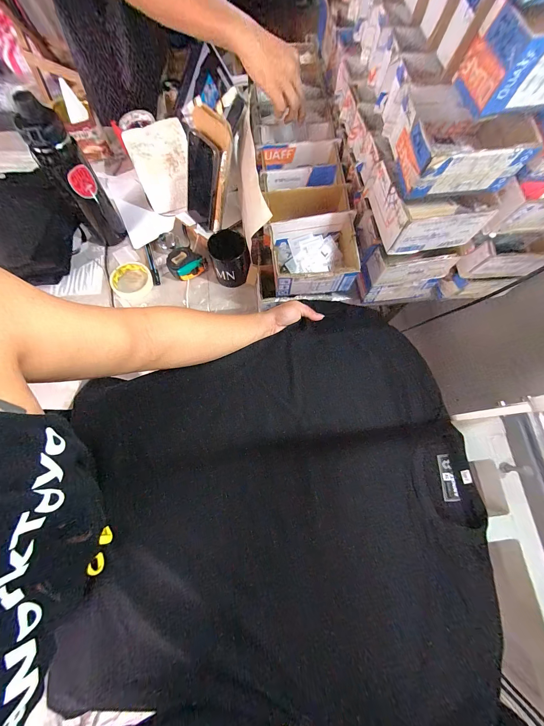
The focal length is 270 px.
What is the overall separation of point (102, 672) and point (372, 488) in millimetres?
431

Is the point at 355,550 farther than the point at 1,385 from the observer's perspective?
Yes

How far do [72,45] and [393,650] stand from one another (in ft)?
4.984

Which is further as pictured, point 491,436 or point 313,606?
point 491,436

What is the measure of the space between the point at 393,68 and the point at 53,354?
2.000 ft

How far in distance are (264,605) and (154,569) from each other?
16.6cm

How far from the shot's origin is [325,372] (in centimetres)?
48.1

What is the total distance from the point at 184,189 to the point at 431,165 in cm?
53.9

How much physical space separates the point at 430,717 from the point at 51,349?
2.081 feet

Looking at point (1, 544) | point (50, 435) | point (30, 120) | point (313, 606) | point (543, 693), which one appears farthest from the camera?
point (543, 693)

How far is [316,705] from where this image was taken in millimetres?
345

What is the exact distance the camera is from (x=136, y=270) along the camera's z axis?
26.67 inches

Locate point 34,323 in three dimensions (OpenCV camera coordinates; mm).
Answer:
(-193, -32, 222)

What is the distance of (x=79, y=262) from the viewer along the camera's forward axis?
2.228ft

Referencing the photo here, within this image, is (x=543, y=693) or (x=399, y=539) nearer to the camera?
(x=399, y=539)

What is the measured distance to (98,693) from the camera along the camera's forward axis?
0.345m

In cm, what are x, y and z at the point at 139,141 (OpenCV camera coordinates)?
(-30.4, -50.9, 62.7)

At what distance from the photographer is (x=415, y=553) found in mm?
405

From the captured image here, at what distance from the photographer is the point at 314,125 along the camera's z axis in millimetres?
624

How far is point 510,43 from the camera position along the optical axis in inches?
11.71

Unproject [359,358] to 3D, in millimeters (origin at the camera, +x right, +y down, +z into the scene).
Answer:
(158, -9, 493)

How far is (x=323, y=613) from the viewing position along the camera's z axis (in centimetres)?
39.2

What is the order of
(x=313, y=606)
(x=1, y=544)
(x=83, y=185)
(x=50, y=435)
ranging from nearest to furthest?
1. (x=1, y=544)
2. (x=50, y=435)
3. (x=313, y=606)
4. (x=83, y=185)
